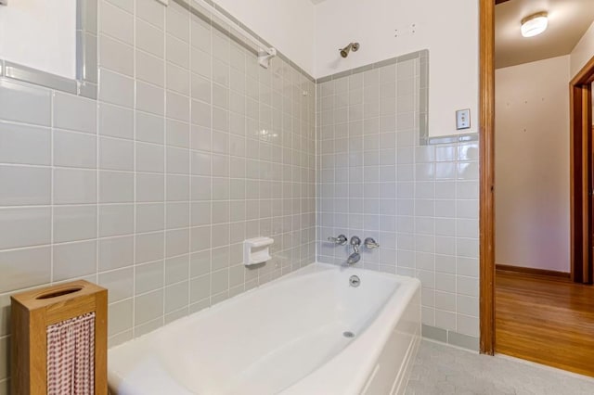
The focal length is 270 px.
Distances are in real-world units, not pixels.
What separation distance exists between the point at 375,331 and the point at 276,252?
33.3 inches

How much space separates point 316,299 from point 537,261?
2933 millimetres

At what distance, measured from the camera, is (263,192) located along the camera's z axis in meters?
1.66

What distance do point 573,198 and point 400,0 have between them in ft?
9.09

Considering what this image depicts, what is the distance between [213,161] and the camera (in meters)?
1.33

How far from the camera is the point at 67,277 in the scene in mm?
853

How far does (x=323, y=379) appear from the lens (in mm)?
786

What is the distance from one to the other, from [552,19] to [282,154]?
2731mm

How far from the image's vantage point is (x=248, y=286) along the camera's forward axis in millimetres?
1548

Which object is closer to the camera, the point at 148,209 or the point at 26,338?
the point at 26,338

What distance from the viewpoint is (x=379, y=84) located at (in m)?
1.96

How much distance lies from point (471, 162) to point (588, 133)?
226 cm

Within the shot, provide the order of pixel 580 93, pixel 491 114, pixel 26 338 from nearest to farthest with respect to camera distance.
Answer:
pixel 26 338
pixel 491 114
pixel 580 93

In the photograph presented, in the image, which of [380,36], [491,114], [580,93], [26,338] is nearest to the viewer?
[26,338]

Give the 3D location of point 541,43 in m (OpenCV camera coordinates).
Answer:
(2.47, -1.56, 2.75)

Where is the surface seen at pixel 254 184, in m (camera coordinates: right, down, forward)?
(-0.25, -0.08, 1.59)

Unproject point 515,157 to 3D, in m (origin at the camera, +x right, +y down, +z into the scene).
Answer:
(2.60, -0.48, 3.23)

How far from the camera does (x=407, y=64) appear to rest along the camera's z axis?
6.05 ft

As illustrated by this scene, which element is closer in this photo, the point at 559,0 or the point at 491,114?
the point at 491,114

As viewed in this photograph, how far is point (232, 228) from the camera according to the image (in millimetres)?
1448

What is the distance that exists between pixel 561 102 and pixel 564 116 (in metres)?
0.16

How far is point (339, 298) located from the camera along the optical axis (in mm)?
1961
